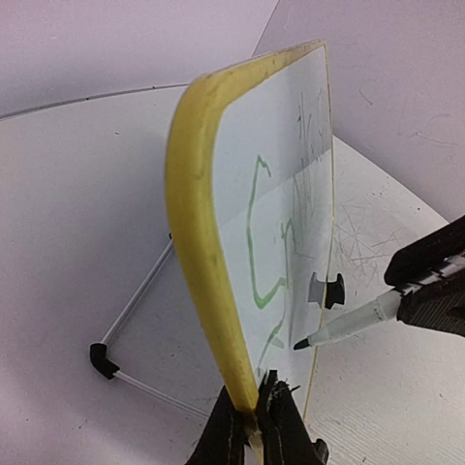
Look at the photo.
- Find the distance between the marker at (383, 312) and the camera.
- 10.2 cm
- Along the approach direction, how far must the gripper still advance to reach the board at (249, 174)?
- 0.8 cm
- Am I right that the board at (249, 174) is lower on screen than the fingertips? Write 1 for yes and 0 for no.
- 0
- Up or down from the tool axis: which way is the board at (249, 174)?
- up
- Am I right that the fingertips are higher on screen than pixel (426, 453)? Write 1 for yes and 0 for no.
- 1
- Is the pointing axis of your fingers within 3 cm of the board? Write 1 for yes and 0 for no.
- 0
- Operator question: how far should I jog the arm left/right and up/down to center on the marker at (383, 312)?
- 4.2 cm right, 1.7 cm up
